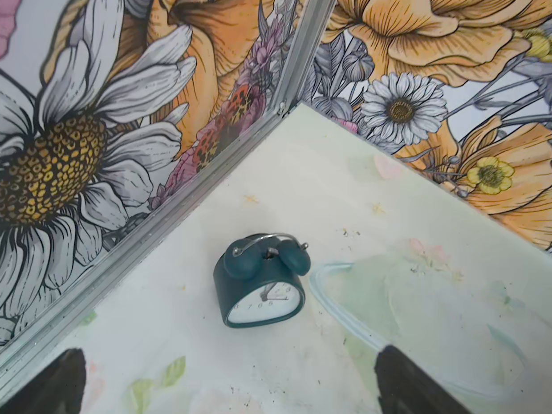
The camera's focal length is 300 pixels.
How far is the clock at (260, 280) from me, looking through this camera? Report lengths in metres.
Looks like 0.281 metres.
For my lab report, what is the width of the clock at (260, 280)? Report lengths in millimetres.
That'd be about 99 millimetres.
